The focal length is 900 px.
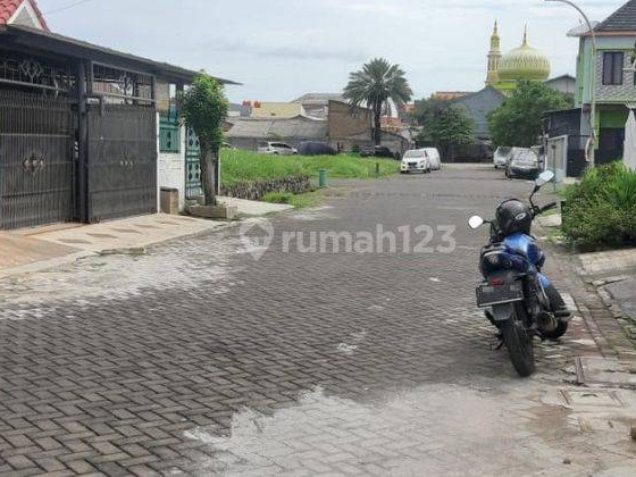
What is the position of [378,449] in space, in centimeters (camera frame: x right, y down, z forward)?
(36, 124, 526)

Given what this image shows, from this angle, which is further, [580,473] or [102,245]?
[102,245]

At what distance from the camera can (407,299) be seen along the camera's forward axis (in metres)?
10.5

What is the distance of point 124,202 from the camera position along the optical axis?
18.7 metres

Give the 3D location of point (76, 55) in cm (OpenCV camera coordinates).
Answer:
(-443, -337, 1664)

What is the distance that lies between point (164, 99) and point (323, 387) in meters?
15.9

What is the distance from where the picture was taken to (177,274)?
40.2 ft

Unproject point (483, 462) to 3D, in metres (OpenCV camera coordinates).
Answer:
(0.93, 1.27, 5.04)

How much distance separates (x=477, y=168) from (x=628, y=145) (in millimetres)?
45345

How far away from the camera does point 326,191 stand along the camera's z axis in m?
34.5

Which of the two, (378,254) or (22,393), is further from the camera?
(378,254)

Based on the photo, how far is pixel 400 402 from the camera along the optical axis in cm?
621

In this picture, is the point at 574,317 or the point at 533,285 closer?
the point at 533,285

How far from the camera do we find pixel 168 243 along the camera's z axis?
1599 centimetres

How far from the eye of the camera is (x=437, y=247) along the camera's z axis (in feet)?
52.1

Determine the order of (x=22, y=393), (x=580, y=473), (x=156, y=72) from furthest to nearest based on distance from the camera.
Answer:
(x=156, y=72) > (x=22, y=393) > (x=580, y=473)

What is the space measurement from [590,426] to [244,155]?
29.8 meters

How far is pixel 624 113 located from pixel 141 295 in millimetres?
40594

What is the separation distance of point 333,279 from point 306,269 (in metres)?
1.00

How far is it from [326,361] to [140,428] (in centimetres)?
217

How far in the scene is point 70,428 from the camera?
217 inches

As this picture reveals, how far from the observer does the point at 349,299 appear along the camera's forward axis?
10462 mm

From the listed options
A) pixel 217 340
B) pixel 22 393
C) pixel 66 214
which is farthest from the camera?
pixel 66 214
